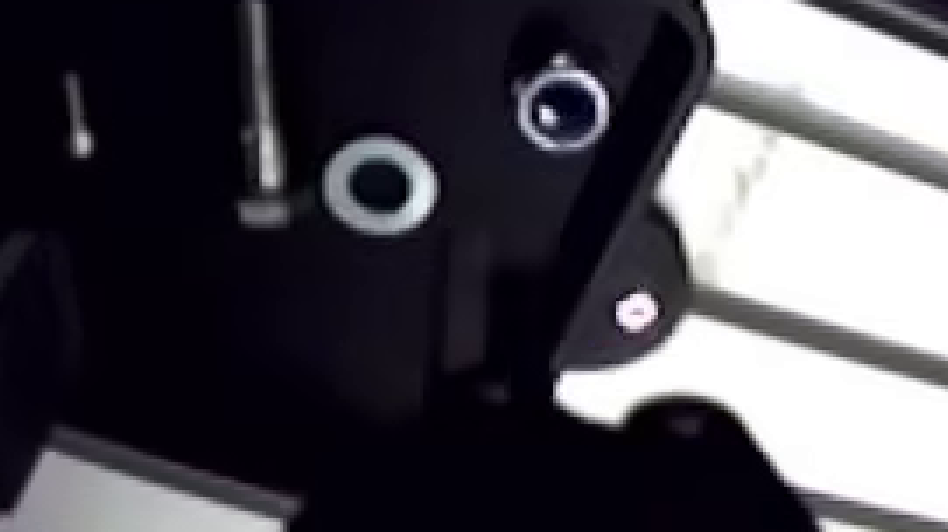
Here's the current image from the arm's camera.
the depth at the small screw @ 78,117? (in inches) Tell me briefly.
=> From the viewpoint of this photo, the small screw @ 78,117 is 10.6 inches away.
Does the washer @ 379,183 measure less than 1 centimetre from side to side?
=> no
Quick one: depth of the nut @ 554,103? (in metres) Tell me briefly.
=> The camera sees the nut @ 554,103 at a depth of 0.264 metres.
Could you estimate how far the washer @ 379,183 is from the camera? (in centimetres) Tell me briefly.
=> From the lens, the washer @ 379,183 is about 28.1 centimetres away.
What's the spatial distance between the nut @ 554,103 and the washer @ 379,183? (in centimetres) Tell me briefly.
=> The washer @ 379,183 lies at a distance from the nut @ 554,103 of about 4.3 centimetres.
